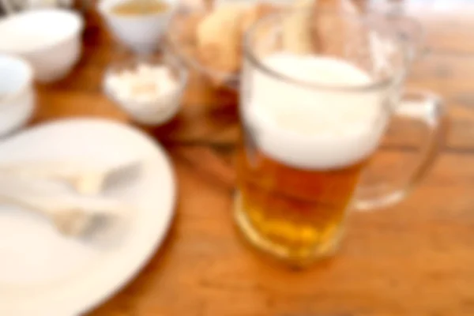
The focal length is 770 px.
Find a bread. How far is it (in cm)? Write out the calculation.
Position in the image: (221, 38)
Edge pixels: (216, 69), (226, 5)
Size in pixels = √((226 − 216)² + (69 − 5)²) = 65 px
True size ≈ 5.4 cm
Depth = focal length × true size ÷ size in pixels = 770 × 5.4 ÷ 65 = 64.0 cm
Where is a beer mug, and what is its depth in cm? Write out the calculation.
Position in the image: (321, 127)
Edge pixels: (281, 257), (355, 16)
Size in pixels = √((355 − 281)² + (257 − 16)²) = 252 px
True size ≈ 16.0 cm
Depth = focal length × true size ÷ size in pixels = 770 × 16.0 ÷ 252 = 48.9 cm
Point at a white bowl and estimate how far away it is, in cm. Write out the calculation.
Position in the image: (156, 105)
Edge pixels: (103, 81), (182, 95)
Size in pixels = √((182 − 103)² + (95 − 81)²) = 80 px
True size ≈ 6.1 cm
Depth = focal length × true size ÷ size in pixels = 770 × 6.1 ÷ 80 = 58.7 cm
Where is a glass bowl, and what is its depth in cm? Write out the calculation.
Position in the image: (189, 50)
Edge pixels: (174, 13), (223, 89)
Size in pixels = √((223 − 174)² + (89 − 13)²) = 90 px
True size ≈ 8.0 cm
Depth = focal length × true size ÷ size in pixels = 770 × 8.0 ÷ 90 = 68.4 cm
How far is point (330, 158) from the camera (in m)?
0.459
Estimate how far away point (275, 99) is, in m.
0.459
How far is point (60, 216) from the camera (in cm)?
50.7
